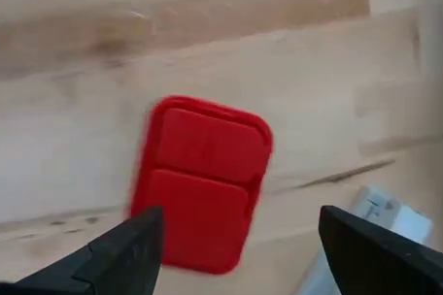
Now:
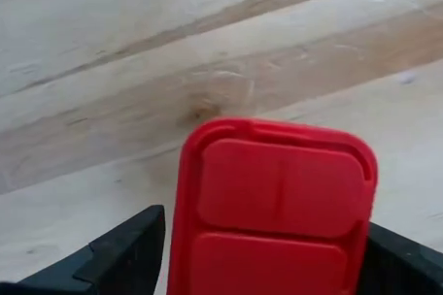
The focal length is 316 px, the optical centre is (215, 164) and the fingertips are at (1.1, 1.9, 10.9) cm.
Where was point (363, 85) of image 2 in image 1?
[245, 39]
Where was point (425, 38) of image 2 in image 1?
[297, 7]
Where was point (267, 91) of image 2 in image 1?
[166, 34]
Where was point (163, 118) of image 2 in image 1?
[77, 45]
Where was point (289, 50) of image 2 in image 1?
[186, 2]
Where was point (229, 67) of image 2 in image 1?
[136, 8]
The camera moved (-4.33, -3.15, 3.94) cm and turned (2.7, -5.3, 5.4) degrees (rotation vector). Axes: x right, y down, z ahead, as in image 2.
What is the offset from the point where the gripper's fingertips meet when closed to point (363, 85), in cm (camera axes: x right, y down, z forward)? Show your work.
In image 1: (245, 39)
Lens distortion: small
Corrected for the turn = (245, 39) rotated by (-2.7, 5.3, -5.4) degrees = (263, 51)
Parallax in x = 263 - 363 = -100 px
Pixels from centre = 263 - 215 = 48 px
Depth = (focal length * move right - pixels from centre * move ahead) / parallax = (316 * (-4.33) - 48 * 3.94) / (-100) = (-1368.28 - 189.12) / (-100) = -1557.4 / (-100) = 15.6 cm
Right of the camera = (x - centre x) * depth / focal length = (363 - 215) * 15.6 / 316 = 7.3 cm
Down from the camera = (y - centre y) * depth / focal length = (85 - 164) * 15.6 / 316 = -3.9 cm
Offset = (right, down, depth) - fingertips = (7.3, -3.9, 15.6) - (1.1, 1.9, 10.9) = (6.2, -5.8, 4.7) cm
Between the fingers? no
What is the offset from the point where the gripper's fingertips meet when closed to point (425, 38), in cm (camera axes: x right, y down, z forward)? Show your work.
In image 1: (297, 7)
Lens distortion: small
Corrected for the turn = (297, 7) rotated by (-2.7, 5.3, -5.4) degrees = (312, 13)
Parallax in x = 312 - 425 = -113 px
Pixels from centre = 312 - 215 = 97 px
Depth = (focal length * move right - pixels from centre * move ahead) / parallax = (316 * (-4.33) - 97 * 3.94) / (-113) = (-1368.28 - 382.18) / (-113) = -1750.46 / (-113) = 15.5 cm
Right of the camera ≈ 10.5 cm
Down from the camera ≈ -6.3 cm
Offset = (right, down, depth) - fingertips = (10.5, -6.3, 15.5) - (1.1, 1.9, 10.9) = (9.4, -8.2, 4.6) cm
Between the fingers? no
